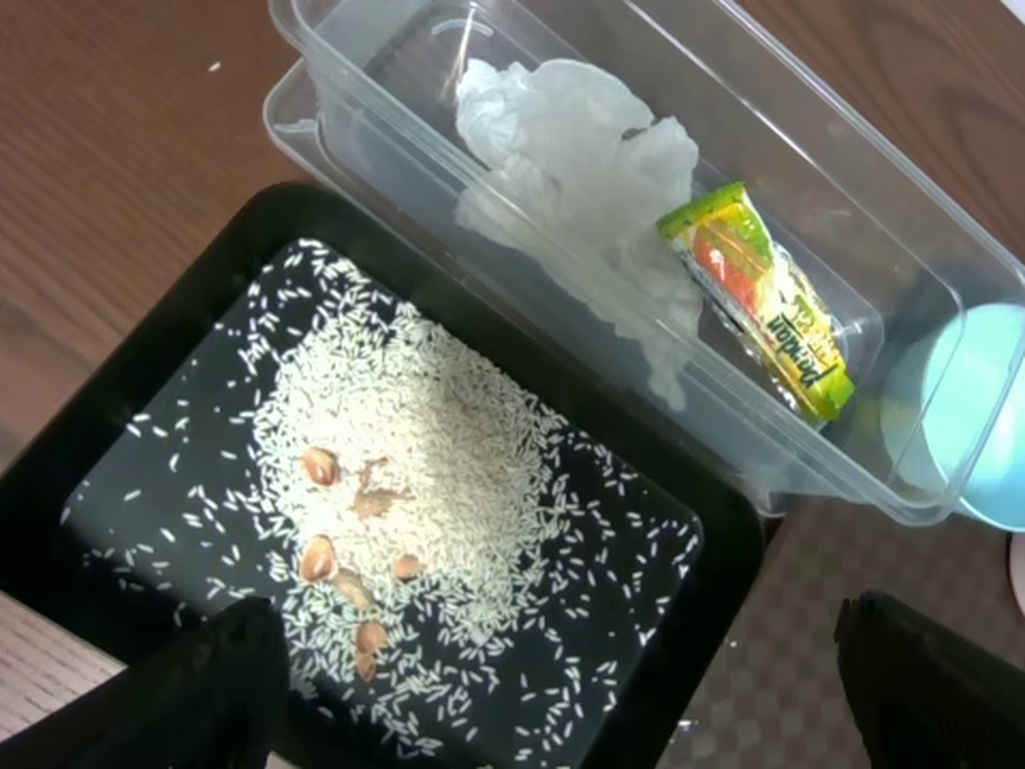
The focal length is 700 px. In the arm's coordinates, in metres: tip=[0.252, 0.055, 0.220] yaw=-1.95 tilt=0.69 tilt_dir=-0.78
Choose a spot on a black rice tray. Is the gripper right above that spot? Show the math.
Black rice tray: at (137, 526)
Where the gripper would land: (399, 542)
Error right in the image ≈ -0.106 m
Error up in the image ≈ 0.007 m
Image right, in the arm's axes = (cos(yaw), sin(yaw)) = (cos(-1.95), sin(-1.95)) = (-0.370, -0.929)
Image up, in the arm's axes = (-sin(yaw), cos(yaw)) = (0.929, -0.370)
Move = error right · image right + error up · image up = -0.106 · (-0.370, -0.929) + 0.007 · (0.929, -0.370) = (0.046, 0.096) m
Goal = tip + move = (0.252, 0.055) + (0.046, 0.096) = (0.298, 0.151) m
Distance to move = √(0.046² + 0.096²) = 0.106 m
Lined up (within 0.02 m)? 0.106 ≥ 0.02, so no
